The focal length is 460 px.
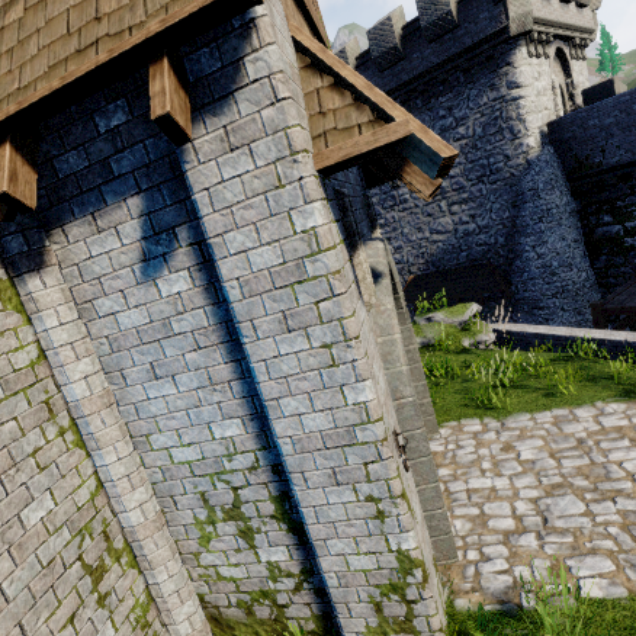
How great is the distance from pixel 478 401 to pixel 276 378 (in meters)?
6.71

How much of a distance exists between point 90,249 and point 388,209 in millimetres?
23384

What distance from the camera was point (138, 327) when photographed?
4.37 metres

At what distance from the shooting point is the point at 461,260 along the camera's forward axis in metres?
24.8

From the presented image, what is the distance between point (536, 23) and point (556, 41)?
367 cm

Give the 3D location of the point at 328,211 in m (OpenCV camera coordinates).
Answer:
(0.06, -0.87, 3.96)

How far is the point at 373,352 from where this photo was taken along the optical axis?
14.8 feet

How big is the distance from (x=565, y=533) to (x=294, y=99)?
5.74 meters

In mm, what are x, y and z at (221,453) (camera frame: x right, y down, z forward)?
(-997, 1389, 4549)

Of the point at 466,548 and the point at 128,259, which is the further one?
the point at 466,548

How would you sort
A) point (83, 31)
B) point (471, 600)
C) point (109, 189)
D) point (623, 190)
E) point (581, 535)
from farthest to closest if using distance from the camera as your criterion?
point (623, 190)
point (581, 535)
point (471, 600)
point (109, 189)
point (83, 31)

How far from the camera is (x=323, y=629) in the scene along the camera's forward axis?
4851 millimetres

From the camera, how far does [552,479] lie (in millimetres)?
6913

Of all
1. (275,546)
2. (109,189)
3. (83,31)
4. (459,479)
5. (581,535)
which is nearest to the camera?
(83,31)

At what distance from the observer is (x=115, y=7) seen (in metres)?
3.50

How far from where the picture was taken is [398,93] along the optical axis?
23636 millimetres

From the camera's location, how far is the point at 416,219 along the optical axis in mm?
25565

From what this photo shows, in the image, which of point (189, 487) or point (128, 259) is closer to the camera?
point (128, 259)

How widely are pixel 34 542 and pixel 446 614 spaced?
4.31 m

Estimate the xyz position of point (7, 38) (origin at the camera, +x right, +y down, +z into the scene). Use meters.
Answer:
(-2.67, -2.38, 3.88)

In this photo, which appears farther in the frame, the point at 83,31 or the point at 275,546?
the point at 275,546

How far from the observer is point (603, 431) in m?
7.80

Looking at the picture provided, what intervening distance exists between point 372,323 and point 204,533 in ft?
9.84
